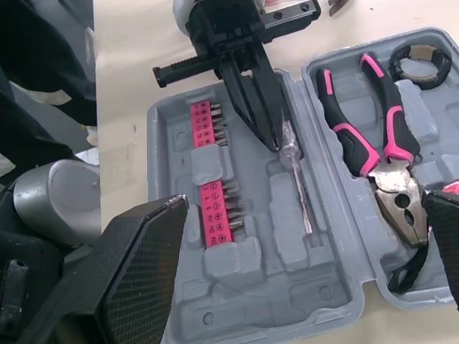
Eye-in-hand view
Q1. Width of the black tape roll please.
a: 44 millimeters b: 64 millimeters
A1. a

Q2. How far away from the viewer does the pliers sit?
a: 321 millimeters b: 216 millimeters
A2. b

